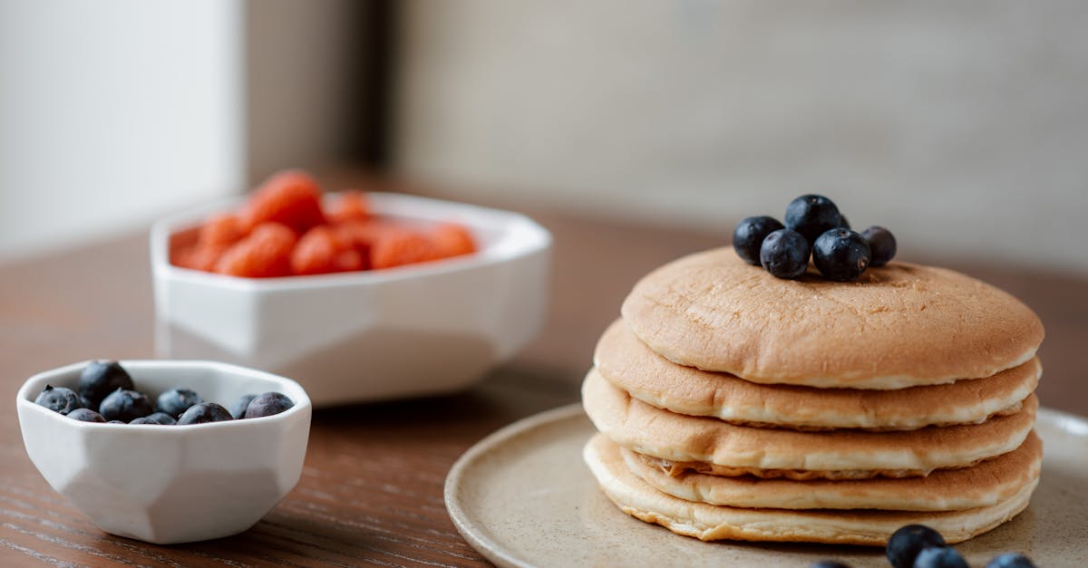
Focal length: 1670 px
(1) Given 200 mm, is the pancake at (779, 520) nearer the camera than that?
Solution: No.
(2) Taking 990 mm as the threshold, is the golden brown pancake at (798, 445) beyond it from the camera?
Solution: No.
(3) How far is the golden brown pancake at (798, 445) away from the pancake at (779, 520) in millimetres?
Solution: 23
